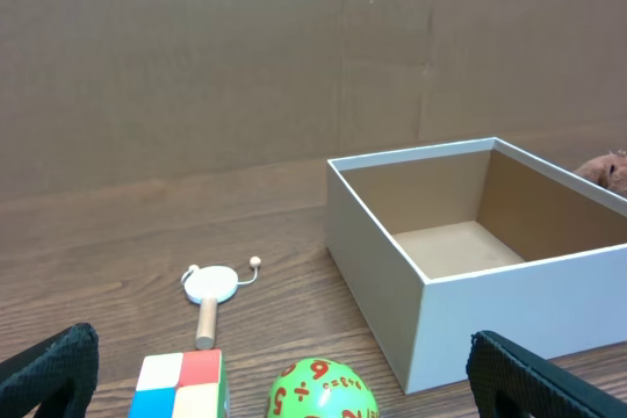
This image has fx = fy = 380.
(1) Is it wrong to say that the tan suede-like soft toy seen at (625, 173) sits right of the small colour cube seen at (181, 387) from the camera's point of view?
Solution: no
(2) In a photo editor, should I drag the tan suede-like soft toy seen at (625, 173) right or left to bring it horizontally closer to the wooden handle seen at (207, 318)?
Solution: left
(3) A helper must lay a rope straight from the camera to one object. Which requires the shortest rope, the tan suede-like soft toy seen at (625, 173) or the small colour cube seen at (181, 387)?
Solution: the small colour cube
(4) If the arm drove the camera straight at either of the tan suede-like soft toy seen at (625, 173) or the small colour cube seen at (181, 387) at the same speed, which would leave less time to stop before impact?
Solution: the small colour cube
